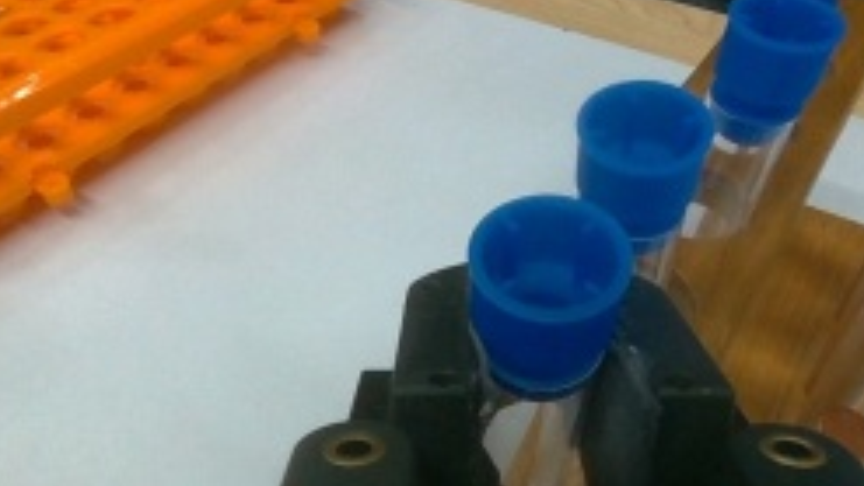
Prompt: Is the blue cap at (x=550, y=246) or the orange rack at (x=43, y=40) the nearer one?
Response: The blue cap.

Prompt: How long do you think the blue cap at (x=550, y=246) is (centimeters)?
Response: Approx. 2 centimeters.

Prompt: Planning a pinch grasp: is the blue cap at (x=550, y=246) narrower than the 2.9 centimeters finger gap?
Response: Yes.

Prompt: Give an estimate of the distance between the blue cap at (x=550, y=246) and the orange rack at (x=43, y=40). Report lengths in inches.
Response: Approx. 10 inches.

